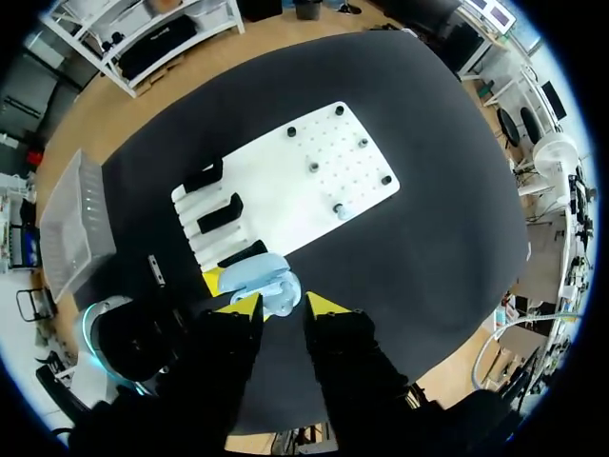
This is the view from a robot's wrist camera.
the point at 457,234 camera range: 0.243 m
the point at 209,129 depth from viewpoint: 0.275 m
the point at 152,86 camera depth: 1.146 m
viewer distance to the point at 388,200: 0.254 m
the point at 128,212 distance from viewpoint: 0.272 m
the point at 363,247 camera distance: 0.251 m
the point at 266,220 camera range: 0.254 m
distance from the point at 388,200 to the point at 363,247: 0.074 m
